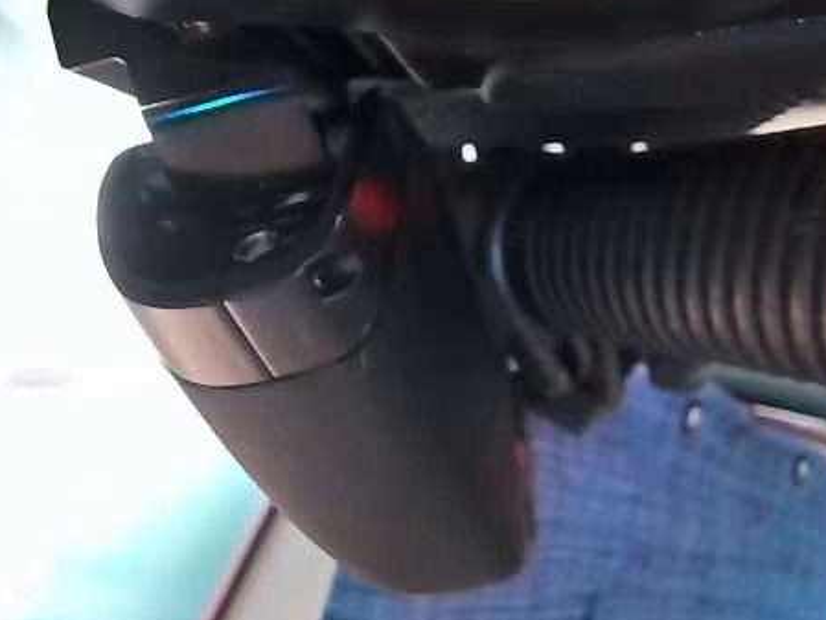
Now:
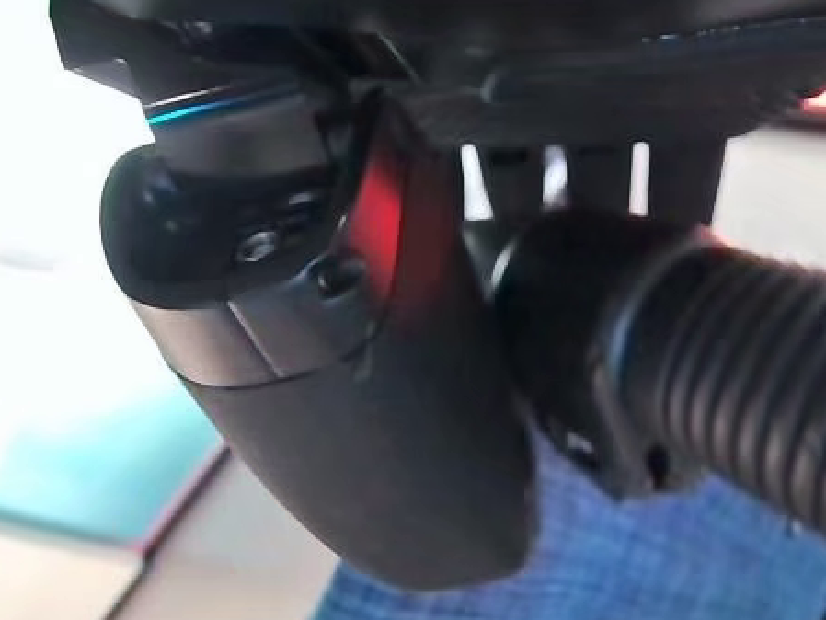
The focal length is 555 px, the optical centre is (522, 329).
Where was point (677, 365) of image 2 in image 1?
moved
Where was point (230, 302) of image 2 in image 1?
on the gripper
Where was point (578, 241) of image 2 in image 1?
moved
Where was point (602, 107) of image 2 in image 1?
on the gripper
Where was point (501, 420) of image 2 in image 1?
on the gripper
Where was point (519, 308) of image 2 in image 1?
moved
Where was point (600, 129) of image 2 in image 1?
on the gripper
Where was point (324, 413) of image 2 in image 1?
on the gripper
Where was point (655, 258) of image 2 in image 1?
moved
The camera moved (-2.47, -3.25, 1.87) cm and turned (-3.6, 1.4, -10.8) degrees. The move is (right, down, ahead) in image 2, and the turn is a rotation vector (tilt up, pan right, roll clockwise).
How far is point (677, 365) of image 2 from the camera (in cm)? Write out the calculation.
Match in image 1: it moved, so can't triangulate
Depth by eye ≈ 6.5 cm
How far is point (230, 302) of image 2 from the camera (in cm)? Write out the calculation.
Match in image 1: it moves with the camera, so can't triangulate
Depth by eye ≈ 4.9 cm
